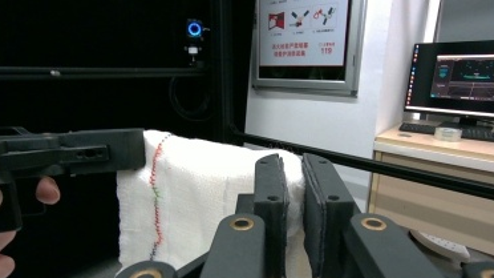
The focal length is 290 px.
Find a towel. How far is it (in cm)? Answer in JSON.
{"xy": [178, 194], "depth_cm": 16.8}
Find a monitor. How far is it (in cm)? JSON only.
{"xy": [478, 80], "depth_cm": 136.3}
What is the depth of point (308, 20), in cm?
136.4
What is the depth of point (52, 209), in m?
1.263
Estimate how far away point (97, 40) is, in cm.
112.5
